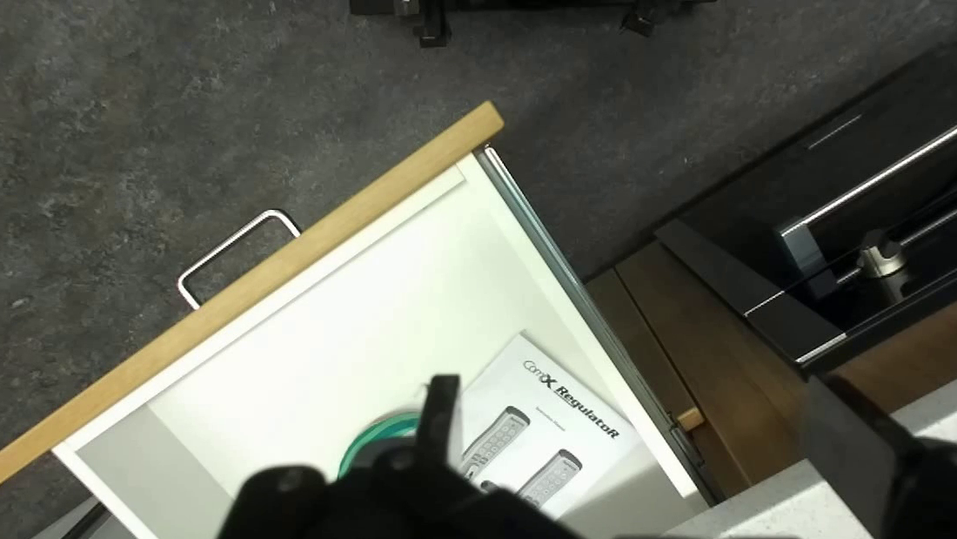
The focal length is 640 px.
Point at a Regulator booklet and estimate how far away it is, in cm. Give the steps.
Pixel: (545, 434)
Edge pixels: (469, 386), (591, 486)
Apparent size = √((591 − 469)² + (486 − 386)²) = 158 px
Actual size ≈ 14.6 cm
Depth = focal length × actual size / apparent size = 640 × 14.6 / 158 = 59.1 cm
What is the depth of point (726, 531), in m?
0.419
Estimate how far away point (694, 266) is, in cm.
84.1
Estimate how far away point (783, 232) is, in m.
0.660
